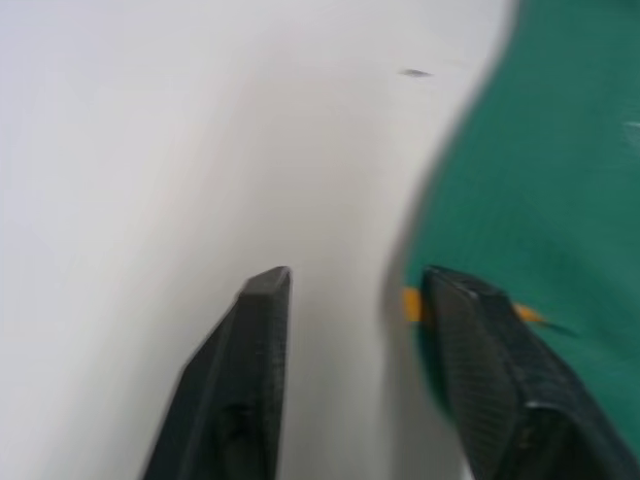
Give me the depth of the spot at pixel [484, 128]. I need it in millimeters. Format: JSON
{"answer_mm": 123}
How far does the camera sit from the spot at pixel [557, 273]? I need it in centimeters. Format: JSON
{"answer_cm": 10.0}
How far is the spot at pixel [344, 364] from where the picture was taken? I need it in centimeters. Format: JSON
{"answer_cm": 10.7}
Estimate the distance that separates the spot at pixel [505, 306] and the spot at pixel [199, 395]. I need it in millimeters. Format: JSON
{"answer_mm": 53}
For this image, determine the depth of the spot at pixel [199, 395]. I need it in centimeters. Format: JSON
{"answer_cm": 6.1}
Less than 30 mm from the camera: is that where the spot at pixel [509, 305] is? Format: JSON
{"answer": false}
